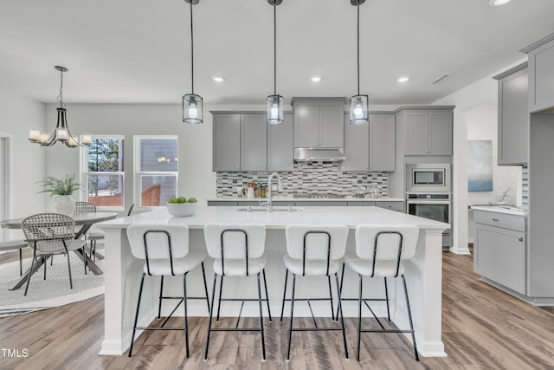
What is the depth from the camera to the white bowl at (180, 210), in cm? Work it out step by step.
Opposite edges: (167, 209), (197, 208)
Physical size across the line of sight ≈ 24.5 cm
Apparent size = sqrt((197 - 167)^2 + (209 - 208)^2) = 30 px
Focal length ≈ 270 px
Depth = focal length * physical size / apparent size = 270 * 24.5 / 30 = 220.5 cm
